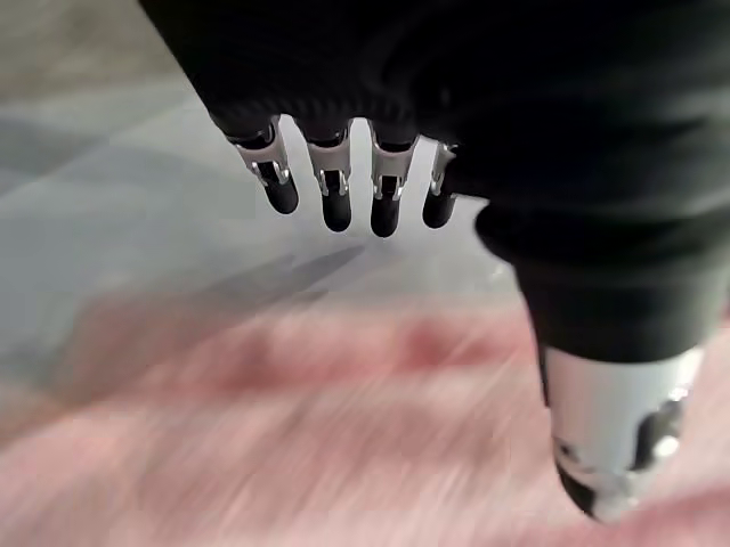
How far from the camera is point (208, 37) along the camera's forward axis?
0.233 feet

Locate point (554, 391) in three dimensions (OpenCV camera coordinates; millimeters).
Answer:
(41, 22, 81)

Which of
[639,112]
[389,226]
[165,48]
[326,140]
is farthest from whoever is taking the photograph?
[165,48]

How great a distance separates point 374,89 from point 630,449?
9.6cm

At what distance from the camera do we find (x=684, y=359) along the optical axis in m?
0.065

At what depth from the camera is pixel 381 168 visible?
150mm

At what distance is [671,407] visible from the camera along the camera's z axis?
72mm

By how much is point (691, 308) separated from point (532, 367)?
0.360 ft

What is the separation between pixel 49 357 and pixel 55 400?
0.025m

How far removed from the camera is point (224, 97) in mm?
90

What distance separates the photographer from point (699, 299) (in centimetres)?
5.9

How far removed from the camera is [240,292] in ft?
0.639

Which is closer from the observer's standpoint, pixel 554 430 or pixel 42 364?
pixel 554 430

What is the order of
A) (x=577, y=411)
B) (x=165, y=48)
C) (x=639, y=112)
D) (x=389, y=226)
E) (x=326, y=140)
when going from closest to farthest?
(x=639, y=112) → (x=577, y=411) → (x=326, y=140) → (x=389, y=226) → (x=165, y=48)

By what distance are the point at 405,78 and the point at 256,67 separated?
35 millimetres

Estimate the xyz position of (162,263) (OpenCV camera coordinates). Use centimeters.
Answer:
(-12.0, -1.7, 20.4)

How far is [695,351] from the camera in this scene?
0.220 ft

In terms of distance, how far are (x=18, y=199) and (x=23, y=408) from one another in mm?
126

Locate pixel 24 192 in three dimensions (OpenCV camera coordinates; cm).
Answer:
(-21.1, -6.2, 21.5)

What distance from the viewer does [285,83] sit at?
8.1 cm

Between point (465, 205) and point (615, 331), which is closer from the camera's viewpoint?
point (615, 331)

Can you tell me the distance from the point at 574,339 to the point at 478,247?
0.132 metres

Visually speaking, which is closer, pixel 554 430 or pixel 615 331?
pixel 615 331
